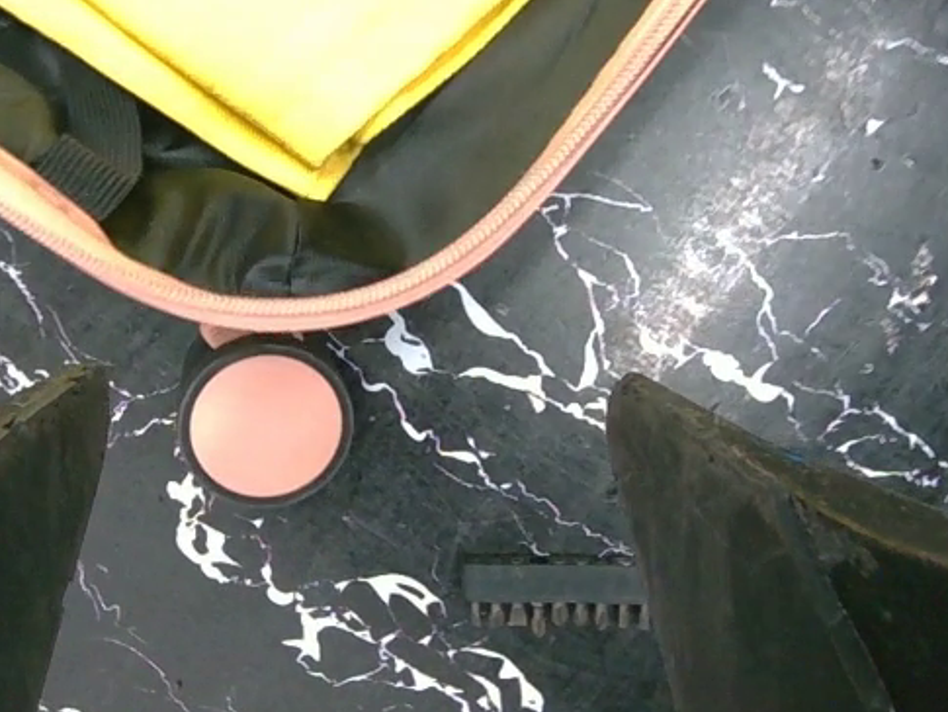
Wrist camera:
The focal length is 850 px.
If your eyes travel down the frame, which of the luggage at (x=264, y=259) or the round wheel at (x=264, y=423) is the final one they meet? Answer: the round wheel
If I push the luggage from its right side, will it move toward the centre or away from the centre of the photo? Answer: away from the centre
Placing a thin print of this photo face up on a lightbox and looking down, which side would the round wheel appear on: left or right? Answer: left
